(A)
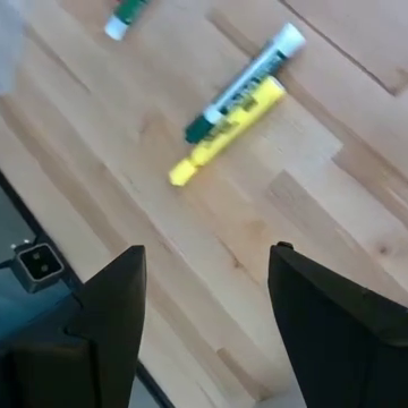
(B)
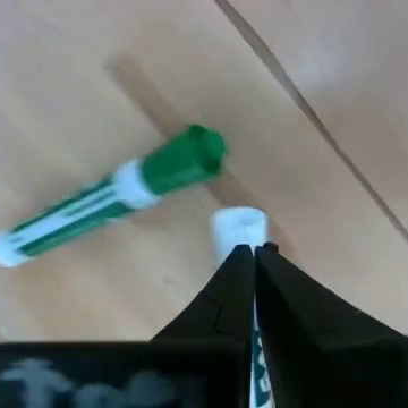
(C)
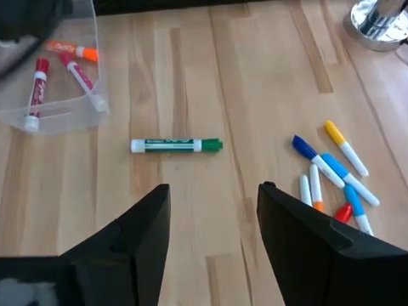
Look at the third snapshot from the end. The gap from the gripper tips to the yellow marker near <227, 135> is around 21 cm.
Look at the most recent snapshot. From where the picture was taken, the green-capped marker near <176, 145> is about 37 cm away.
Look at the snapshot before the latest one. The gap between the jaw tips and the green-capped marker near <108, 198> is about 6 cm.
